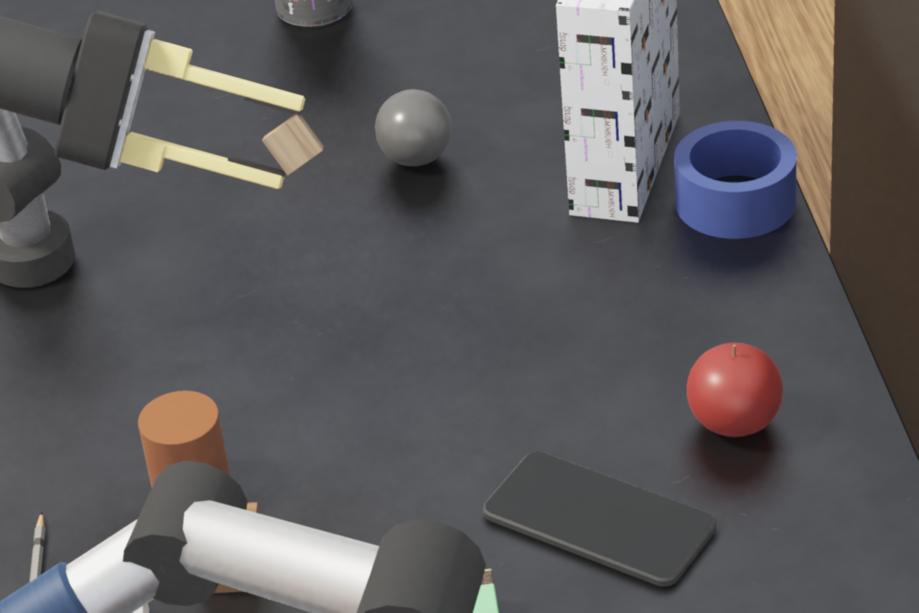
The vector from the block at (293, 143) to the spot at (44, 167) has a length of 31 centimeters.
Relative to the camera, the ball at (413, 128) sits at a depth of 212 centimeters.
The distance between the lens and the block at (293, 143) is 181 centimeters.
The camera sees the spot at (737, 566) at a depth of 176 centimeters.
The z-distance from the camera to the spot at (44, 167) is 203 centimeters.
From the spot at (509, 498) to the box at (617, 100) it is 37 centimeters.
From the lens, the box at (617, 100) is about 200 centimeters away.
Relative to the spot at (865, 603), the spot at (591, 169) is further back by 34 centimeters.
